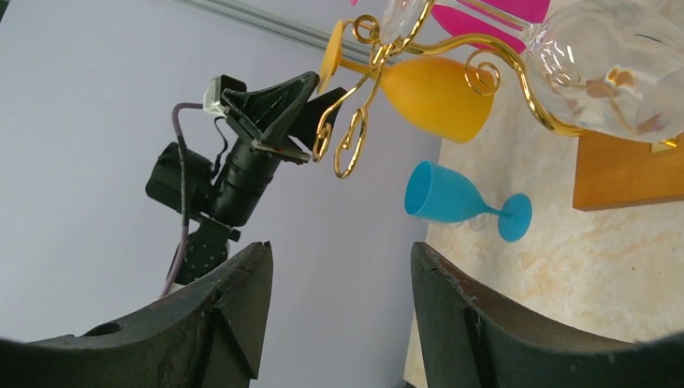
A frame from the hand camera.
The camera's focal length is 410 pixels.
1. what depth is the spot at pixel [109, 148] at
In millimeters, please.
around 797 mm
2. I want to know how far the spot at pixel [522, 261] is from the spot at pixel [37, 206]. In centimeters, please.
around 84.1 cm
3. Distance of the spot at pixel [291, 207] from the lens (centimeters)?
around 87.5 cm
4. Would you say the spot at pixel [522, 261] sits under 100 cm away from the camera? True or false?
true
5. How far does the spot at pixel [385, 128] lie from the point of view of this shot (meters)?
around 0.963 m
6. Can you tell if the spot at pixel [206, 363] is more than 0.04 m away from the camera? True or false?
true
